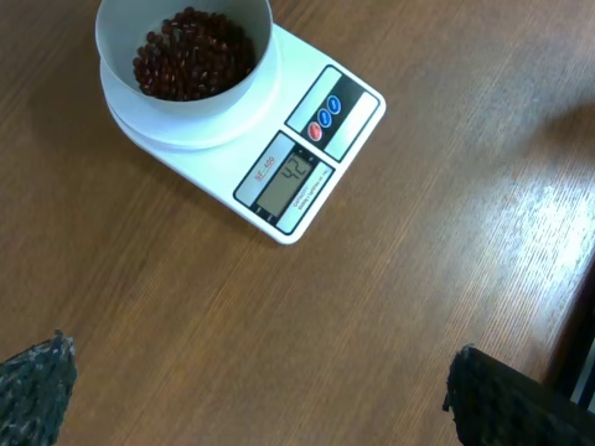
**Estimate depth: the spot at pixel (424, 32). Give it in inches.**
15.0 inches

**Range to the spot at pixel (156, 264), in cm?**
31.3 centimetres

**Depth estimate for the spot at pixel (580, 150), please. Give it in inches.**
14.4 inches

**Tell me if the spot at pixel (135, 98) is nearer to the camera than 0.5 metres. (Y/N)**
Y

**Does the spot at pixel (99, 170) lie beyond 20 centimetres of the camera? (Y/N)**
Y

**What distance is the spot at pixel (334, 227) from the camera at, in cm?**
33.2 centimetres

